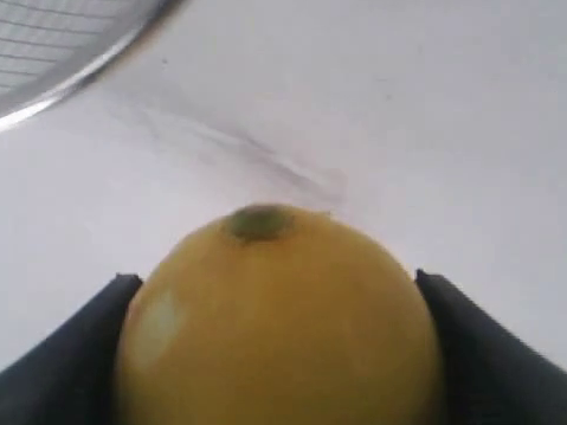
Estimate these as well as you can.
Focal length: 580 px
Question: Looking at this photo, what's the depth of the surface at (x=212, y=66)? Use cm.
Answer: about 17.6 cm

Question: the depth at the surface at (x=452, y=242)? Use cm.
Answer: about 18.4 cm

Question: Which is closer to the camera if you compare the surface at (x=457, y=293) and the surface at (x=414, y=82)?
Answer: the surface at (x=457, y=293)

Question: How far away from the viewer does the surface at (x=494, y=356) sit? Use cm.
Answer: about 8.7 cm

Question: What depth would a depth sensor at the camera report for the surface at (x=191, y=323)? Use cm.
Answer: about 8.8 cm

